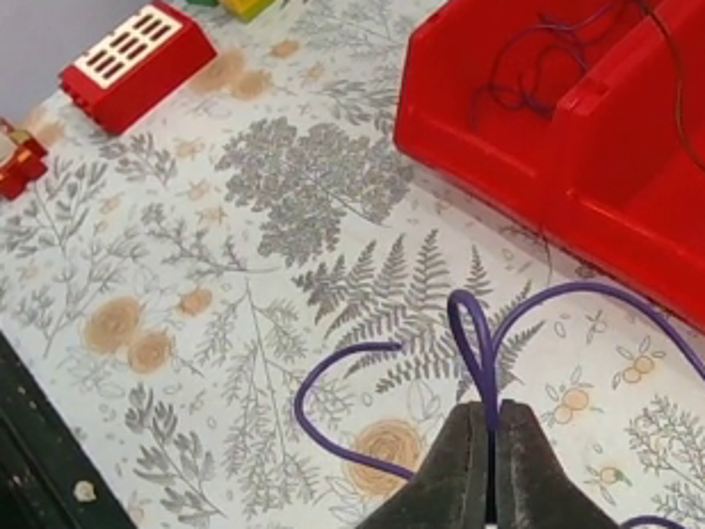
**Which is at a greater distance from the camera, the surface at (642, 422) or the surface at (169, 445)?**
The surface at (169, 445)

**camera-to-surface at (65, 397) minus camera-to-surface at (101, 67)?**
-13.9 cm

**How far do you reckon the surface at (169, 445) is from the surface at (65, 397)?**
9.0 cm

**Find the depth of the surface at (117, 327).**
57.2 cm

